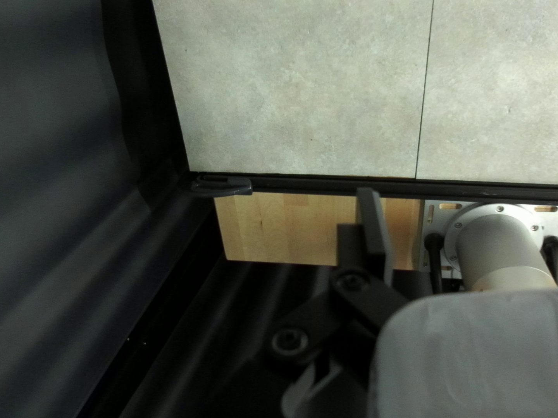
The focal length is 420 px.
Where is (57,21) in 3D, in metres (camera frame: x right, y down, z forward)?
(-0.258, -0.221, 0.513)

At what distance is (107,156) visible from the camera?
2.168ft

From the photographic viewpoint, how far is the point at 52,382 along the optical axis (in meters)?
0.64

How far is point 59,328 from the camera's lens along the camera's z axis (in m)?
0.63

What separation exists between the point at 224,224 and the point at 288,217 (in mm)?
99

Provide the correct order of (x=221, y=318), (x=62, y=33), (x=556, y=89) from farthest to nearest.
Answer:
1. (x=221, y=318)
2. (x=62, y=33)
3. (x=556, y=89)

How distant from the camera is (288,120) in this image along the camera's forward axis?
0.51 meters

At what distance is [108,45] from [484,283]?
57.2 centimetres

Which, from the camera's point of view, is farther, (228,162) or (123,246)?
(123,246)

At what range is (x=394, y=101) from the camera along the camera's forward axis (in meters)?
0.47

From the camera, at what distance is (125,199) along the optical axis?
733 millimetres

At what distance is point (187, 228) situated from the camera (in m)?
1.02

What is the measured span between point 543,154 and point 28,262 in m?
0.64

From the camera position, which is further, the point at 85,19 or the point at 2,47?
the point at 85,19

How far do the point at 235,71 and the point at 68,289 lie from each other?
404 millimetres

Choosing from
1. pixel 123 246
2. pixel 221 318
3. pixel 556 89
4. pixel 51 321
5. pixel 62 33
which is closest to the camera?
pixel 556 89

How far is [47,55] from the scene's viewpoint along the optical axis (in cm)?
50.8

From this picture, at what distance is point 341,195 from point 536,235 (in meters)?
0.26

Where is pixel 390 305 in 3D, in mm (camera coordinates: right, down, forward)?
(25, 22, 93)

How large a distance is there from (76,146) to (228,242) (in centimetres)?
24.5

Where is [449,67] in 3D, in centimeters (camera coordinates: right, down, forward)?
(18.5, -15.4, 44.0)

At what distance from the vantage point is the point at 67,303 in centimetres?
63.6

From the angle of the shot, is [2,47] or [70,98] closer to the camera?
[2,47]
